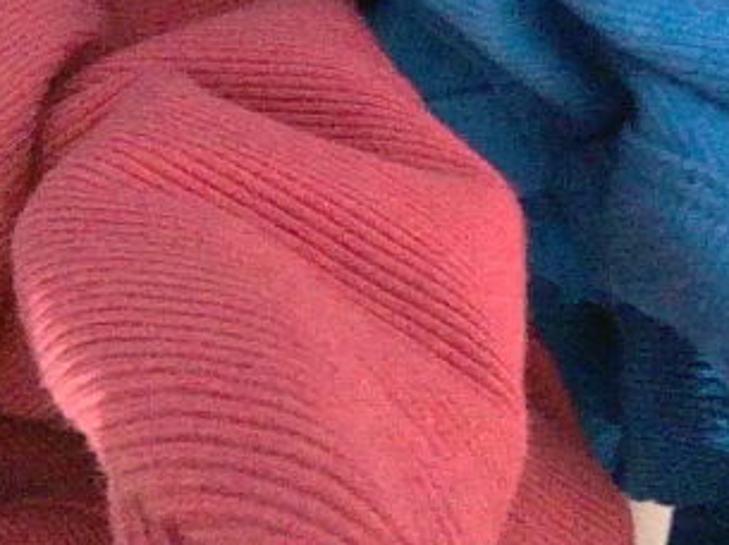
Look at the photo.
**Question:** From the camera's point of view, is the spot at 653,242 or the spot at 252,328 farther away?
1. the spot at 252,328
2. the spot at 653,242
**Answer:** 2. the spot at 653,242

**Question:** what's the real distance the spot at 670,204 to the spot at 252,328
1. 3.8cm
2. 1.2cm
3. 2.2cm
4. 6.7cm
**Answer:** 4. 6.7cm

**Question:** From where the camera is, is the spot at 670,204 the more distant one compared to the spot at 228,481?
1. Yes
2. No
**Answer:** 1. Yes

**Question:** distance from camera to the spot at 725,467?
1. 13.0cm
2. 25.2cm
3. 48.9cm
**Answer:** 1. 13.0cm

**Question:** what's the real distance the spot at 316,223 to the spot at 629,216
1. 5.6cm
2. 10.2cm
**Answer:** 1. 5.6cm

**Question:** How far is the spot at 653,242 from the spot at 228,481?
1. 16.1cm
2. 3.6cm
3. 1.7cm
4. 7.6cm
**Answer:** 4. 7.6cm

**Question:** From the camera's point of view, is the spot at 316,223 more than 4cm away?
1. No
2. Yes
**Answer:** 2. Yes

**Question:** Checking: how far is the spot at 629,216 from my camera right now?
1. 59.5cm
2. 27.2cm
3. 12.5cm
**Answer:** 3. 12.5cm

